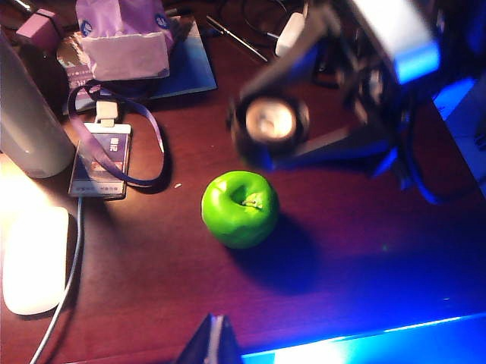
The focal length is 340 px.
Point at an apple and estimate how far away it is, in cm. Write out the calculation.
Location: (241, 208)
Opposite edges: (201, 209), (278, 209)
Apparent span = 278 - 201 = 77 px
Actual span: about 7.7 cm
Distance = focal length * actual span / apparent span = 340 * 7.7 / 77 = 34.0 cm
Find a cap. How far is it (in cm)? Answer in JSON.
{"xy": [269, 123], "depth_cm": 27.5}
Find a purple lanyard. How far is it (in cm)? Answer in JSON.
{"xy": [99, 155], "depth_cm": 42.1}
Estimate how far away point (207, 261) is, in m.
0.376
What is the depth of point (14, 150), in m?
0.366
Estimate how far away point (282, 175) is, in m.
0.436
